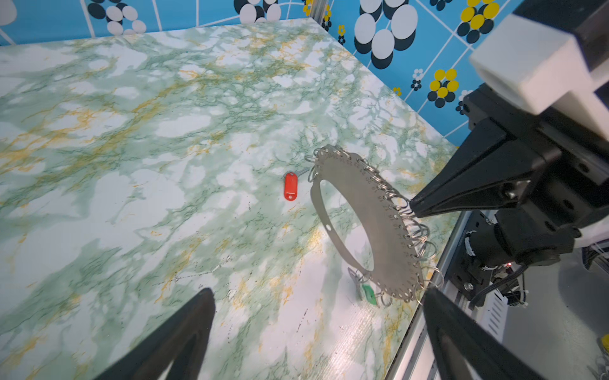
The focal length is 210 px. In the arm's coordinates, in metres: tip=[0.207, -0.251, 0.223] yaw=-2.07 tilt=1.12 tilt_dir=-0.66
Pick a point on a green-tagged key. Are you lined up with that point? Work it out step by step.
Green-tagged key: pixel (368, 294)
Where the gripper would land if lowered straight down: (260, 326)
Offset right in the image: about 0.147 m
Offset up in the image: about 0.038 m
Image right, in the arm's axes = (cos(yaw), sin(yaw)) = (cos(-2.07), sin(-2.07)) = (-0.479, -0.878)
Image up, in the arm's axes = (-sin(yaw), cos(yaw)) = (0.878, -0.479)
Move = offset right * image right + offset up * image up = 0.147 * (-0.479, -0.878) + 0.038 * (0.878, -0.479) = (-0.037, -0.147) m
New position = tip + move = (0.207, -0.251) + (-0.037, -0.147) = (0.170, -0.398) m
Length of the move = sqrt((-0.037)^2 + (-0.147)^2) = 0.152 m
Lined up (within 0.02 m)? 0.152 >= 0.02, so no
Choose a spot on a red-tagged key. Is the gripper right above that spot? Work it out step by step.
Red-tagged key: pixel (289, 186)
Where the gripper would land if lowered straight down: (260, 326)
Offset right in the image: about 0.021 m
Offset up in the image: about 0.186 m
Image right, in the arm's axes = (cos(yaw), sin(yaw)) = (cos(-2.07), sin(-2.07)) = (-0.479, -0.878)
Image up, in the arm's axes = (-sin(yaw), cos(yaw)) = (0.878, -0.479)
Move = offset right * image right + offset up * image up = 0.021 * (-0.479, -0.878) + 0.186 * (0.878, -0.479) = (0.153, -0.108) m
New position = tip + move = (0.207, -0.251) + (0.153, -0.108) = (0.360, -0.359) m
Length of the move = sqrt(0.153^2 + (-0.108)^2) = 0.187 m
Lined up (within 0.02 m)? 0.187 >= 0.02, so no
